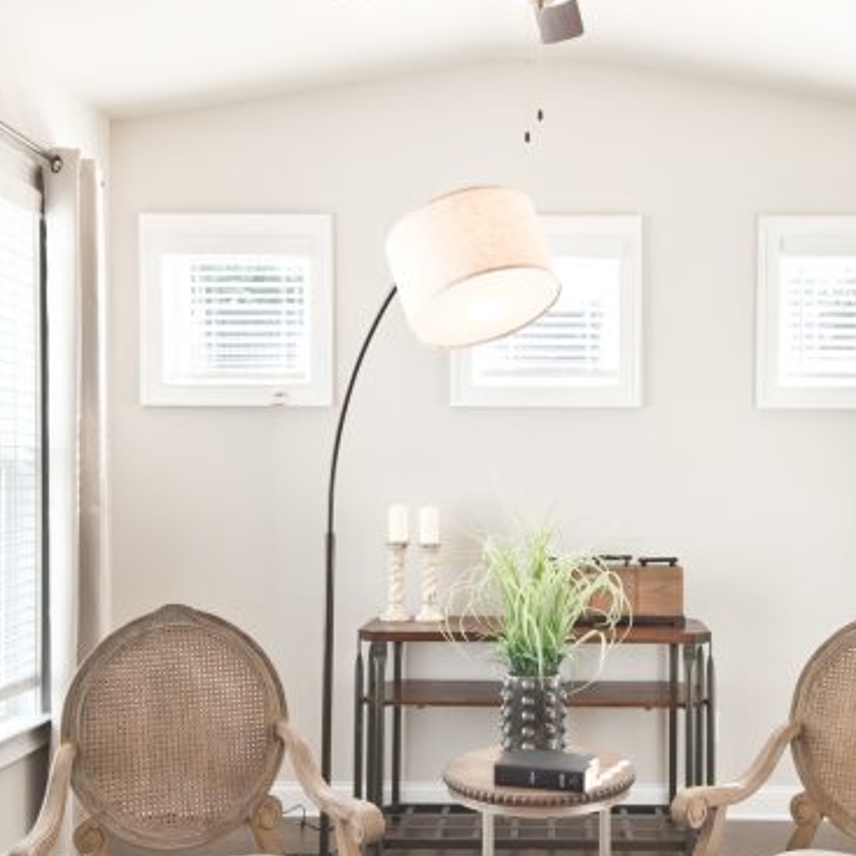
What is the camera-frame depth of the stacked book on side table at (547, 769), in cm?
273.4
